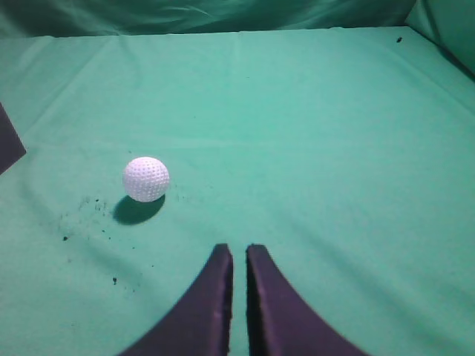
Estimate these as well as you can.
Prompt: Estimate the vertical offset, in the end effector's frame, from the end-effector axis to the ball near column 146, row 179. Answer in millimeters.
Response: 64 mm down

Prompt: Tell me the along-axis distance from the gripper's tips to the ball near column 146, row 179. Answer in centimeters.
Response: ~17.4 cm

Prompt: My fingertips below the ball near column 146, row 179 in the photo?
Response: yes

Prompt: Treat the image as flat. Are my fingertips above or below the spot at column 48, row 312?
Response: above

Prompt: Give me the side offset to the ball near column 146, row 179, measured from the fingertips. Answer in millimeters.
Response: 71 mm to the left

